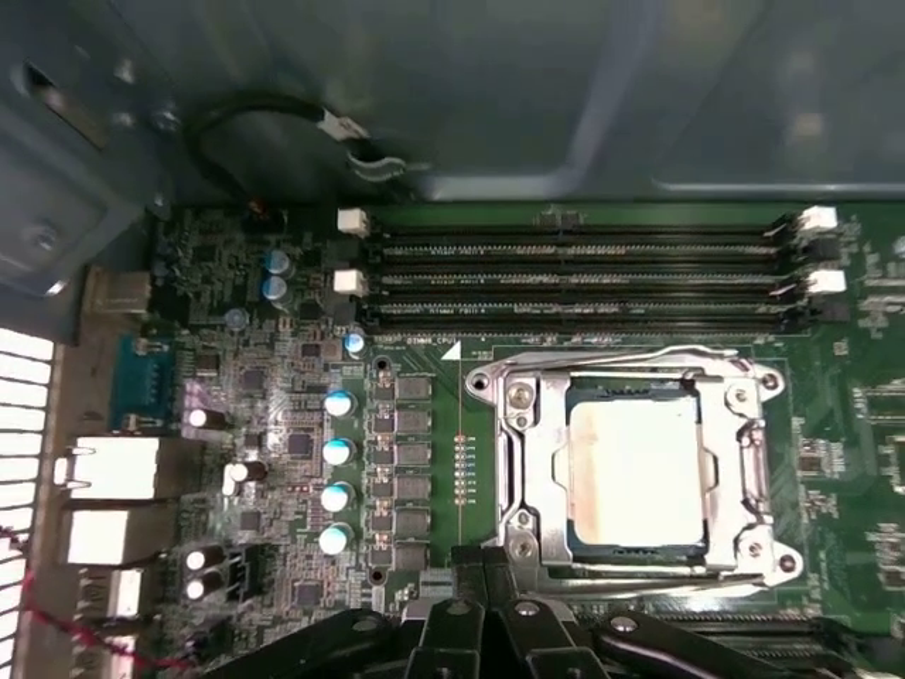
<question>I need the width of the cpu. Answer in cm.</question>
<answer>3.9 cm.</answer>
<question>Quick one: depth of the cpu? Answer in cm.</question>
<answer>16.9 cm.</answer>
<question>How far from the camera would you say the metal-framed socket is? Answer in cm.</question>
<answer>17.3 cm.</answer>
